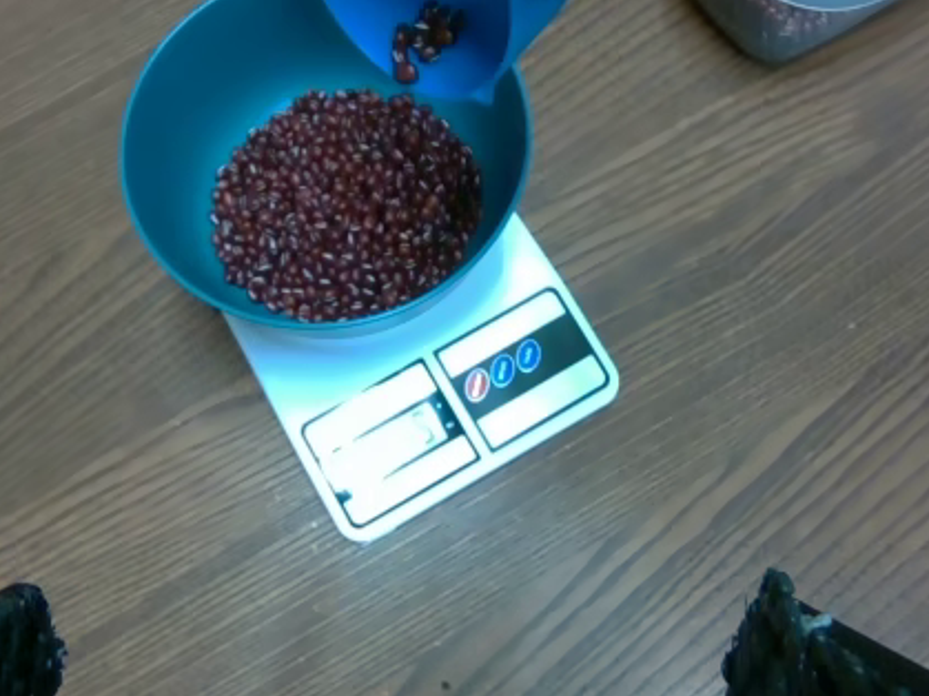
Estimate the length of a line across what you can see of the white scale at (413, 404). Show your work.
Real span ~ 15.1 cm
Edges: (289, 435), (565, 287)
Span in the image = sqrt((565 - 289)**2 + (435 - 287)**2) = 313 px
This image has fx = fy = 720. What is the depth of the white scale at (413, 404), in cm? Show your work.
Depth = focal length * real span / span in the image = 720 * 15.1 / 313 = 34.7 cm
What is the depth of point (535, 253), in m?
0.357
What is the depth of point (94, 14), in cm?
43.7
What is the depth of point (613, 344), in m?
0.364
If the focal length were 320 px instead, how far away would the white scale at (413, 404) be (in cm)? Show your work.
Depth = focal length * real span / span in the image = 320 * 15.1 / 313 = 15.4 cm
